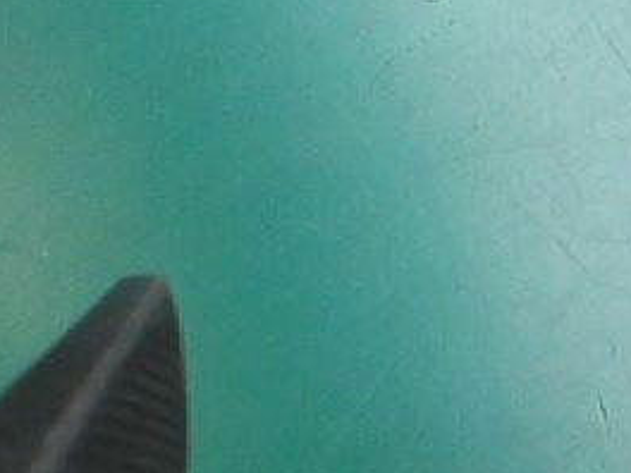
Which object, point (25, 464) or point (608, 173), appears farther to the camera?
point (608, 173)

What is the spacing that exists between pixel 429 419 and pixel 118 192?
0.124m

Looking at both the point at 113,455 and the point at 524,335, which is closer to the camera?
the point at 113,455

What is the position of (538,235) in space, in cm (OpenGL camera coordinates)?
(6.3, 0.0, -33.4)

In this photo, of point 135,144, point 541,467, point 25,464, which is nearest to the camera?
point 25,464

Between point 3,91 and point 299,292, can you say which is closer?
point 299,292

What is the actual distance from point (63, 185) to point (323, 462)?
12.6 centimetres

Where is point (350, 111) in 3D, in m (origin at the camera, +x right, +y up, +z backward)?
(0.011, 0.039, -0.365)

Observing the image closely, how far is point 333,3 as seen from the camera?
380 mm

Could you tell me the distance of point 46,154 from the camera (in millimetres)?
393

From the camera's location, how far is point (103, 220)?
378mm

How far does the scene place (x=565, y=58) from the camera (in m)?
0.349

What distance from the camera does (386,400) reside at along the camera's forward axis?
1.090 feet

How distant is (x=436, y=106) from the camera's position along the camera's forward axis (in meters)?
0.357

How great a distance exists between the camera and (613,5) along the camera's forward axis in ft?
1.148

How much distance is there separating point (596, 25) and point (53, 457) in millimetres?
291

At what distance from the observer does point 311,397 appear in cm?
33.9

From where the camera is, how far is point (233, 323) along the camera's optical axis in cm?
35.3

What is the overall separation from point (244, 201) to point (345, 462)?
0.084 m

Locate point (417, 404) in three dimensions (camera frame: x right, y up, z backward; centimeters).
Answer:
(2.8, -4.5, -32.9)

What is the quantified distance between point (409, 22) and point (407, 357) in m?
0.106

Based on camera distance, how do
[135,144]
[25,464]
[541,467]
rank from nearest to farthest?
[25,464] < [541,467] < [135,144]

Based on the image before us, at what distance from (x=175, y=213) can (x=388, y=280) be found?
2.85 inches
